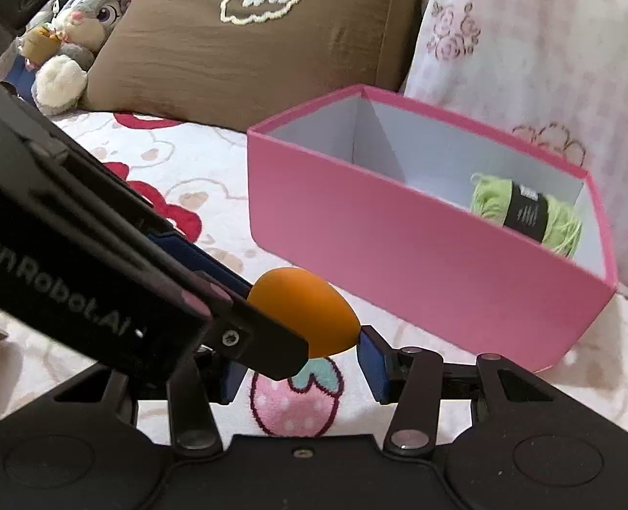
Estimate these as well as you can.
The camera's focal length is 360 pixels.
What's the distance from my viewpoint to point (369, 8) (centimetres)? Approximately 35.6 centimetres
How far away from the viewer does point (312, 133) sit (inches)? Approximately 13.4 inches
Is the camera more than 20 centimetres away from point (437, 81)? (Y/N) Y
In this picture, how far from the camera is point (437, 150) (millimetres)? Approximately 382 millimetres
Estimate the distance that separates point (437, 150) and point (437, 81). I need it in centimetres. Approximately 8.0 centimetres
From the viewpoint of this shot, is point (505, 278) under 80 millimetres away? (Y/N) N
